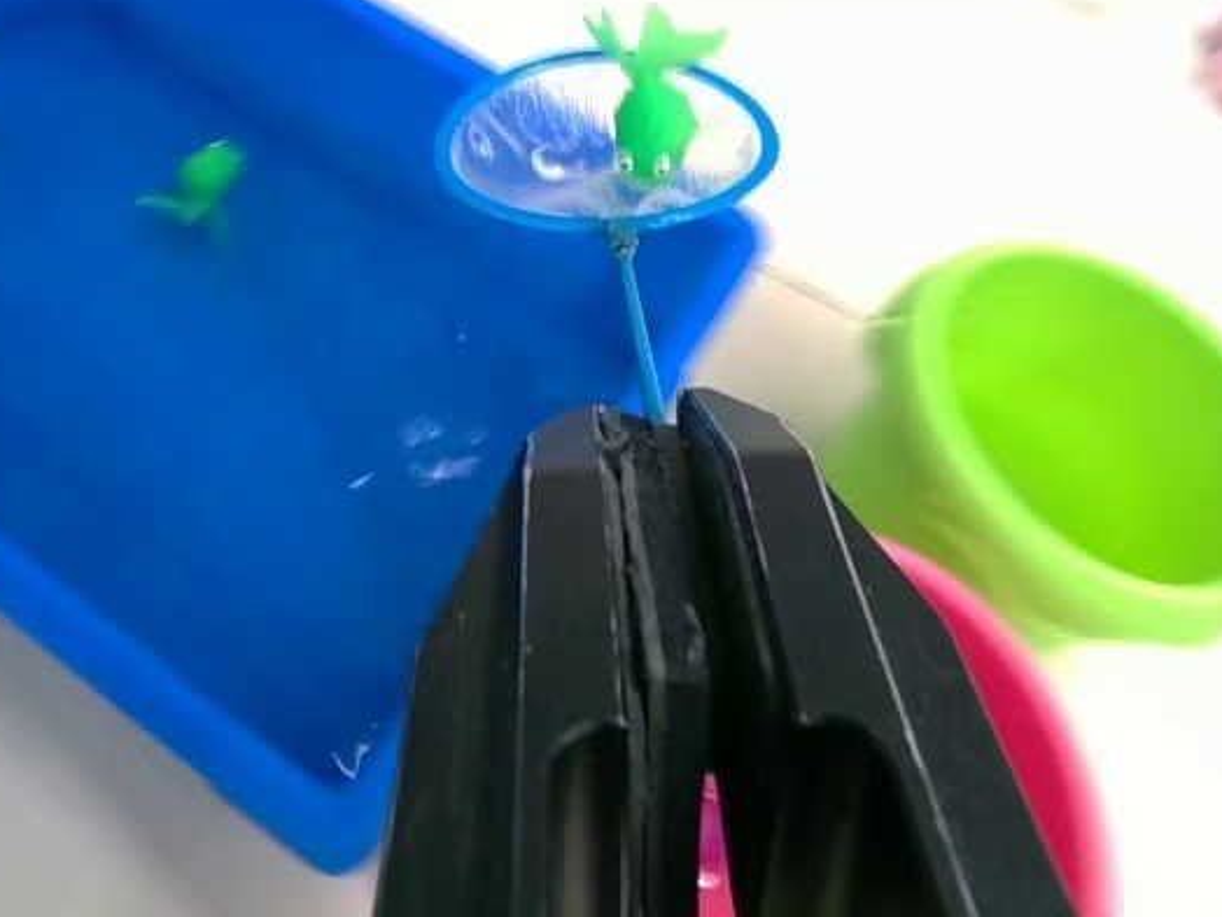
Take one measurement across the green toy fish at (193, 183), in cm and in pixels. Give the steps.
Physical span ≈ 2.8 cm
Endpoints: (180, 220), (210, 142)
Span in pixels = √((210 − 180)² + (220 − 142)²) = 84 px
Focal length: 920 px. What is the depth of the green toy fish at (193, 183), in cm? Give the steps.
Depth = focal length × physical span / span in pixels = 920 × 2.8 / 84 = 30.7 cm
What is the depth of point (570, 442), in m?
0.07
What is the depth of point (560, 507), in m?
0.07
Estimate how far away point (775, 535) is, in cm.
6.6
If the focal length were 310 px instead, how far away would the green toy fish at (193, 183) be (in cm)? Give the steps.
Depth = focal length × physical span / span in pixels = 310 × 2.8 / 84 = 10.3 cm
